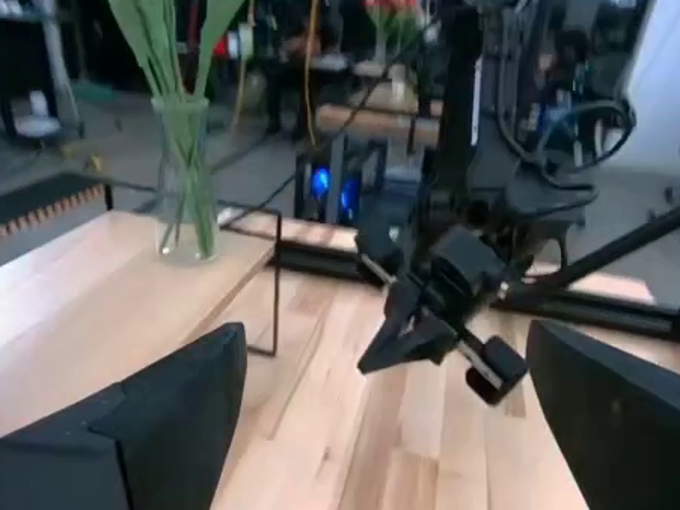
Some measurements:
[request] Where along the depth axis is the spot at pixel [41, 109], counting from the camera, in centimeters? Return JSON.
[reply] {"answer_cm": 398.1}
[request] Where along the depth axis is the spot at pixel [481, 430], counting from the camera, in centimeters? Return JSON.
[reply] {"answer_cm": 50.5}
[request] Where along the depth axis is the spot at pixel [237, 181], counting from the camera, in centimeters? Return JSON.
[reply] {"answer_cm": 359.6}
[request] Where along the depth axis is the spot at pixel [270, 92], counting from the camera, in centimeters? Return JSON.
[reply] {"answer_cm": 454.0}
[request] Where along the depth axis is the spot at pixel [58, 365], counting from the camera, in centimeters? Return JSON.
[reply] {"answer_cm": 32.3}
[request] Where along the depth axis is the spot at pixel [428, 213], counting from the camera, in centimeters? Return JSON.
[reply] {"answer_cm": 46.8}
